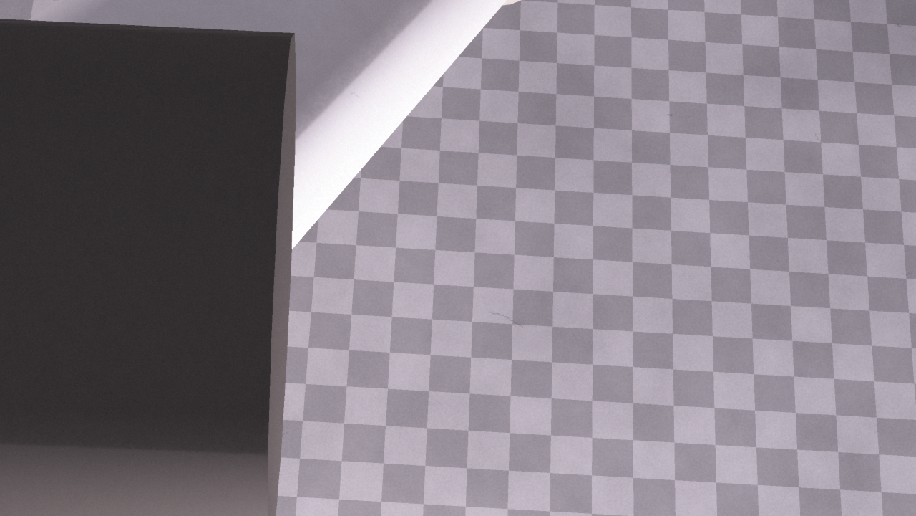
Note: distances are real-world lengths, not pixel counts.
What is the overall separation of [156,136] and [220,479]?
0.037 metres

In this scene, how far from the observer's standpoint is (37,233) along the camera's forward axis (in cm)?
23.5

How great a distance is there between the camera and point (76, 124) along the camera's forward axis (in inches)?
9.43

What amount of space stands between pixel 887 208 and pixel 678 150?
0.090m

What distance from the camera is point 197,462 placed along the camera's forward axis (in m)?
0.241

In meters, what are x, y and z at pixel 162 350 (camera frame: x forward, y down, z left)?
(0.235, 0.010, 0.030)

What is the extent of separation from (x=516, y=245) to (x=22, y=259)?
0.703 m

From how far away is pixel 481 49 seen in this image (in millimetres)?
983

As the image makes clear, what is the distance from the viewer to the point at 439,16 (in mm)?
363

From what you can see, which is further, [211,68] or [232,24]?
[232,24]

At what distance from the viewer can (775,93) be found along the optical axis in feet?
3.217

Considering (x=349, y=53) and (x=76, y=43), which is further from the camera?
(x=349, y=53)

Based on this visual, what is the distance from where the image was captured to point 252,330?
0.771ft

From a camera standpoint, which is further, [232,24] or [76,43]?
[232,24]

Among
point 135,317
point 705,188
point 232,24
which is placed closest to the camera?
point 135,317

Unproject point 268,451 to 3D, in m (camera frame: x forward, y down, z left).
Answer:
(0.240, 0.020, 0.020)

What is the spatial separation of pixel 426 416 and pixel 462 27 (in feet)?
1.714

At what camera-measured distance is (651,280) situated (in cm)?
93.0

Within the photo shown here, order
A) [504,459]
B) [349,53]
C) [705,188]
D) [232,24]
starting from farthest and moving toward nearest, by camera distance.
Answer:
1. [705,188]
2. [504,459]
3. [349,53]
4. [232,24]

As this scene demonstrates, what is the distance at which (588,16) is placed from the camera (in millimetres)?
995

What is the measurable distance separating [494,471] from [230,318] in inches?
25.69

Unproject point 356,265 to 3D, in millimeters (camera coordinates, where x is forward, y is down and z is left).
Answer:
(925, 3, 41)

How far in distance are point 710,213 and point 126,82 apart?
718 millimetres
